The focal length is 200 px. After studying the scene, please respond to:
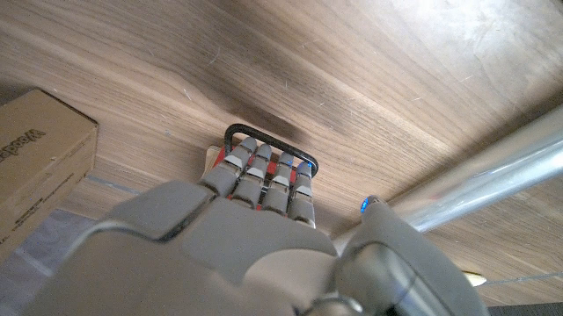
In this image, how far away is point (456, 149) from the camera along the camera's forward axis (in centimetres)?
21.5

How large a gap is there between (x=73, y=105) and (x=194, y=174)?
0.16 metres

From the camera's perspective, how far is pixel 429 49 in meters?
0.15

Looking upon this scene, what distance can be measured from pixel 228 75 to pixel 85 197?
19.32 inches

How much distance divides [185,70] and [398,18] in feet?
0.62

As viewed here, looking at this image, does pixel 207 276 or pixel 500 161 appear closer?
pixel 207 276

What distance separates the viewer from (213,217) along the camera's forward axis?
6.9 cm

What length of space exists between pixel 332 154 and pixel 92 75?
0.28m

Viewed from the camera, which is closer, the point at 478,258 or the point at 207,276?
the point at 207,276

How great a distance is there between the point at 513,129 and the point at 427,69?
114mm

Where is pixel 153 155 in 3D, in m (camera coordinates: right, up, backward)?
(-0.201, 0.013, -0.299)

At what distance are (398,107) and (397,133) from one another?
32 millimetres

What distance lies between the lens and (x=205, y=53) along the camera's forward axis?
0.18 m

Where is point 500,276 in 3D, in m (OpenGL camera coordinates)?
(0.480, -0.229, -0.435)

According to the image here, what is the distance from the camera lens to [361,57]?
164 millimetres

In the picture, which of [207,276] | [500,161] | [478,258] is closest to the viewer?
[207,276]

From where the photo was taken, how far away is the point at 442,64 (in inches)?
6.26

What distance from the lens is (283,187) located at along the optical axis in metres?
0.13

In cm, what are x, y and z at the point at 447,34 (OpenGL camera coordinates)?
(12.0, 8.9, -14.4)

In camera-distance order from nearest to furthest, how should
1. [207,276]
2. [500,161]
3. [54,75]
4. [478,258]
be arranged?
1. [207,276]
2. [500,161]
3. [54,75]
4. [478,258]

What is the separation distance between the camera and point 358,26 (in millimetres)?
149

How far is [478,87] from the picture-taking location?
0.17 m

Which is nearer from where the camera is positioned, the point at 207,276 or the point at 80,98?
the point at 207,276
